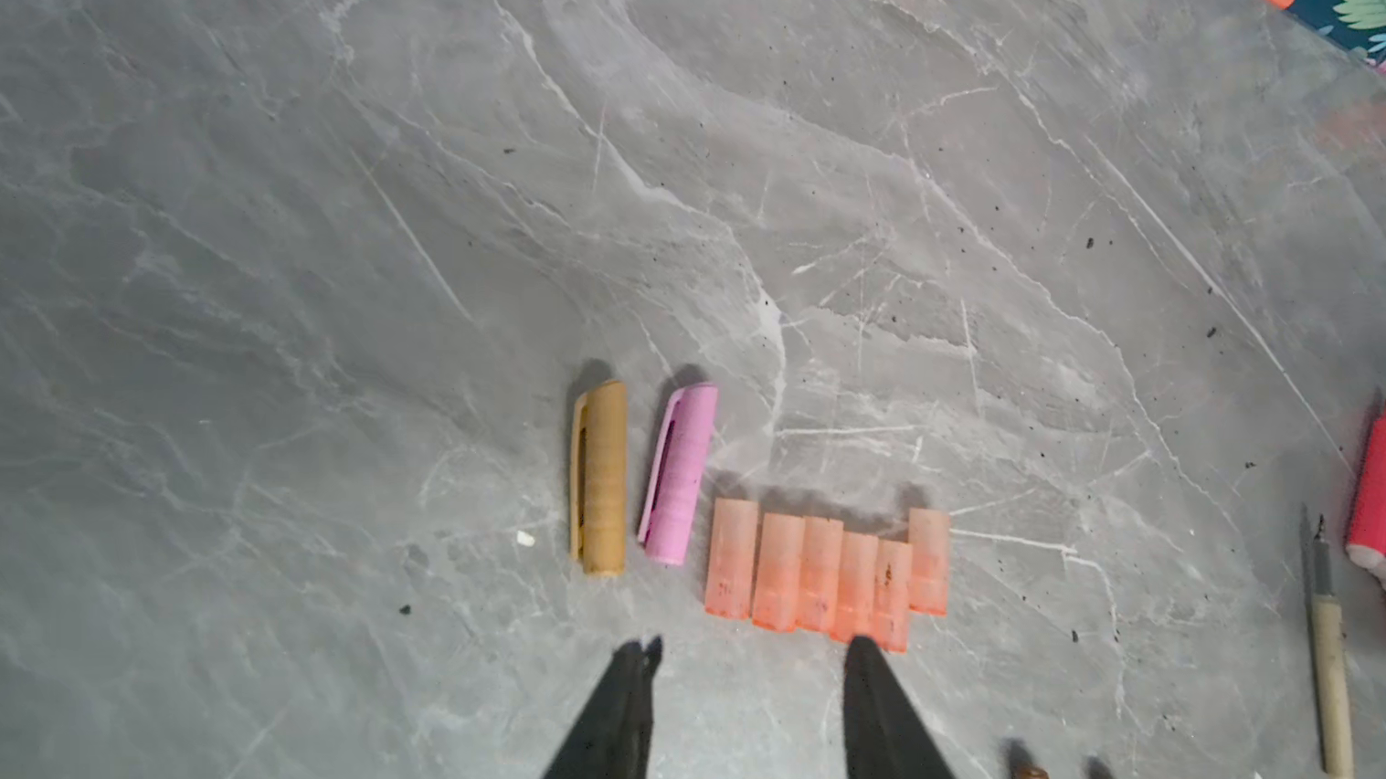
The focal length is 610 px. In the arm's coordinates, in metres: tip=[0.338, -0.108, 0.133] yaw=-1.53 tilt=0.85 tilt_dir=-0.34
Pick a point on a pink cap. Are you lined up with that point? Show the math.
Pink cap: pixel (686, 430)
Spot straight below the gripper: (614, 595)
Offset right in the image ~ 0.019 m
Offset up in the image ~ 0.049 m
Image right, in the arm's axes = (cos(yaw), sin(yaw)) = (cos(-1.53), sin(-1.53)) = (0.041, -0.999)
Image up, in the arm's axes = (-sin(yaw), cos(yaw)) = (0.999, 0.041)
Move = offset right * image right + offset up * image up = 0.019 * (0.041, -0.999) + 0.049 * (0.999, 0.041) = (0.050, -0.017) m
New position = tip + move = (0.338, -0.108) + (0.050, -0.017) = (0.388, -0.125) m
Distance to move = sqrt(0.050**2 + (-0.017)**2) = 0.053 m
Lined up (within 0.02 m)? 0.053 >= 0.02, so no
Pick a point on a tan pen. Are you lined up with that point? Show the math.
Tan pen: pixel (1326, 609)
Spot straight below the gripper: (614, 595)
Offset right in the image ~ 0.387 m
Offset up in the image ~ -0.022 m
Image right, in the arm's axes = (cos(yaw), sin(yaw)) = (cos(-1.53), sin(-1.53)) = (0.041, -0.999)
Image up, in the arm's axes = (-sin(yaw), cos(yaw)) = (0.999, 0.041)
Move = offset right * image right + offset up * image up = 0.387 * (0.041, -0.999) + (-0.022) * (0.999, 0.041) = (-0.006, -0.388) m
New position = tip + move = (0.338, -0.108) + (-0.006, -0.388) = (0.332, -0.496) m
Distance to move = sqrt((-0.006)**2 + (-0.388)**2) = 0.388 m
Lined up (within 0.02 m)? 0.388 >= 0.02, so no
